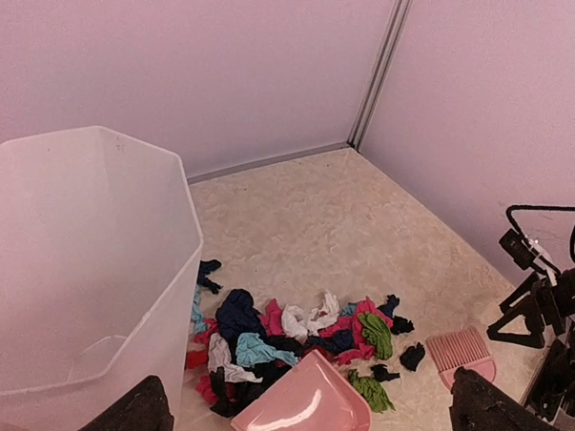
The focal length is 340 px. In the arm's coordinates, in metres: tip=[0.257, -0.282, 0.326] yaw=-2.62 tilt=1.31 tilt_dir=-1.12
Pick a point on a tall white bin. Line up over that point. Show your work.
Tall white bin: pixel (100, 233)
Going straight down, the gripper lands: below the picture
Error right in the picture ~ -0.170 m
Error up in the picture ~ 0.172 m
Picture right, in the arm's axes = (cos(yaw), sin(yaw)) = (cos(-2.62), sin(-2.62)) = (-0.867, -0.498)
Picture up, in the arm's axes = (-sin(yaw), cos(yaw)) = (0.498, -0.867)
Move = error right * picture right + error up * picture up = -0.170 * (-0.867, -0.498) + 0.172 * (0.498, -0.867) = (0.233, -0.064) m
Target = tip + move = (0.257, -0.282) + (0.233, -0.064) = (0.490, -0.346) m
Length of the move = sqrt(0.233**2 + (-0.064)**2) = 0.242 m
Already lined up (within 0.02 m)? 0.242 >= 0.02, so no
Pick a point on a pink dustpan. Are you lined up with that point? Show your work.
Pink dustpan: pixel (310, 415)
Going straight down, the gripper lands: below the picture
Error right in the picture ~ 0.074 m
Error up in the picture ~ 0.087 m
Picture right, in the arm's axes = (cos(yaw), sin(yaw)) = (cos(-2.62), sin(-2.62)) = (-0.867, -0.498)
Picture up, in the arm's axes = (-sin(yaw), cos(yaw)) = (0.498, -0.867)
Move = error right * picture right + error up * picture up = 0.074 * (-0.867, -0.498) + 0.087 * (0.498, -0.867) = (-0.021, -0.112) m
Target = tip + move = (0.257, -0.282) + (-0.021, -0.112) = (0.236, -0.394) m
Length of the move = sqrt((-0.021)**2 + (-0.112)**2) = 0.114 m
Lined up (within 0.02 m)? 0.114 >= 0.02, so no
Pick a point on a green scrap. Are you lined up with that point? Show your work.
Green scrap: pixel (369, 388)
Going straight down, the gripper lands: below the picture
Error right in the picture ~ 0.158 m
Error up in the picture ~ 0.129 m
Picture right, in the arm's axes = (cos(yaw), sin(yaw)) = (cos(-2.62), sin(-2.62)) = (-0.867, -0.498)
Picture up, in the arm's axes = (-sin(yaw), cos(yaw)) = (0.498, -0.867)
Move = error right * picture right + error up * picture up = 0.158 * (-0.867, -0.498) + 0.129 * (0.498, -0.867) = (-0.073, -0.191) m
Target = tip + move = (0.257, -0.282) + (-0.073, -0.191) = (0.184, -0.473) m
Length of the move = sqrt((-0.073)**2 + (-0.191)**2) = 0.204 m
Lined up (within 0.02 m)? 0.204 >= 0.02, so no
